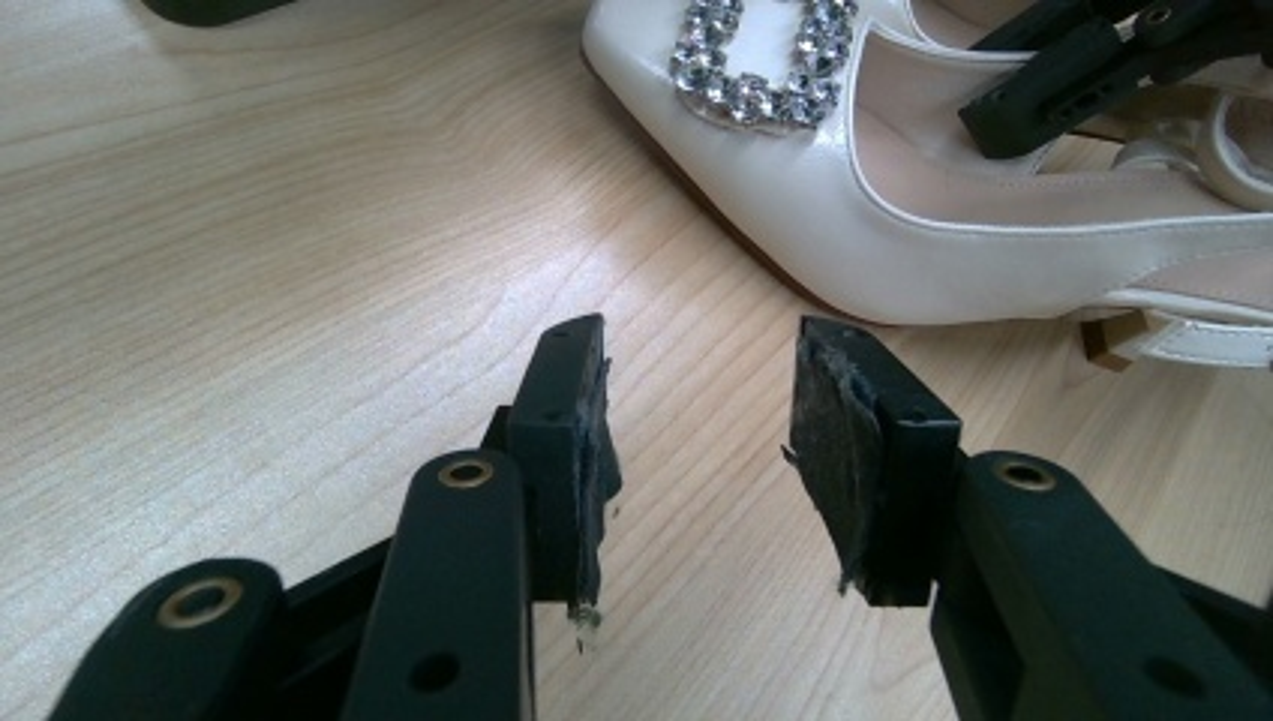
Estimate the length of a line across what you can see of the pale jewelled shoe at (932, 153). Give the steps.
Real size ≈ 7.9 cm
Endpoints: (911, 323), (946, 48)
Size in the image = √((946 - 911)² + (323 - 48)²) = 277 px
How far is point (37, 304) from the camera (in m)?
0.125
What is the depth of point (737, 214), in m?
0.175
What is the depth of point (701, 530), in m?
0.155
